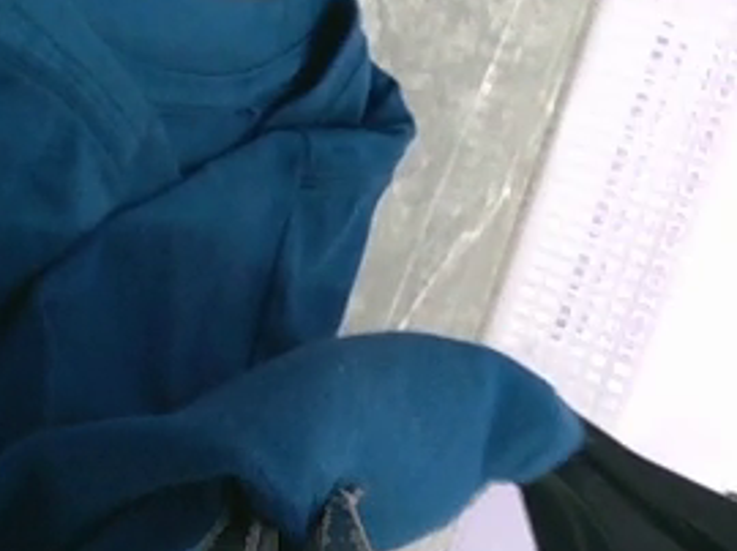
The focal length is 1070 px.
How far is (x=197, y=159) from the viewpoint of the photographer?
257 mm

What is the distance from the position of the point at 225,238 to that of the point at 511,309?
0.411 m

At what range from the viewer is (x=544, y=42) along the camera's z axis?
56.0 cm

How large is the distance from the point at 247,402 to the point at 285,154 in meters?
0.143

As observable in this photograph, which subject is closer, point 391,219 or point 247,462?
point 247,462

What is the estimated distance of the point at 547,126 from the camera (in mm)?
631

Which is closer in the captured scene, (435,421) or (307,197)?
(435,421)

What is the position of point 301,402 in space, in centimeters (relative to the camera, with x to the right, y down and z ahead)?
(-1.0, 1.8, 15.4)

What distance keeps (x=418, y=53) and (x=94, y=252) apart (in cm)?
20.1

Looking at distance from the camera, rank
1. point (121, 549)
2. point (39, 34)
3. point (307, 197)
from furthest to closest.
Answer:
point (307, 197) → point (39, 34) → point (121, 549)

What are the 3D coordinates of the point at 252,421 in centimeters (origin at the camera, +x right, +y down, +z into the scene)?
(-1.6, 2.0, 14.6)

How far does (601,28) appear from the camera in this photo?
0.628 metres

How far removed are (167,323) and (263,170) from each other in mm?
50

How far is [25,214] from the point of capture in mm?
198

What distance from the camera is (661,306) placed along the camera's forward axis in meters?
0.609

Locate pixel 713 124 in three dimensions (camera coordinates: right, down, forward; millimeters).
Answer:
(187, -81, 593)

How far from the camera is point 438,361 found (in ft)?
0.641

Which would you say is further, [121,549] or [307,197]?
[307,197]

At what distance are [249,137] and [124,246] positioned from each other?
6.0 centimetres

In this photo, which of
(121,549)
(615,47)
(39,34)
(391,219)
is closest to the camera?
(121,549)

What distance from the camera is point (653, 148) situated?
0.611 m

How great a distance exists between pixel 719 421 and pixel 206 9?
689 millimetres

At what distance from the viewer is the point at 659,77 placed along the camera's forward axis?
2.000 ft
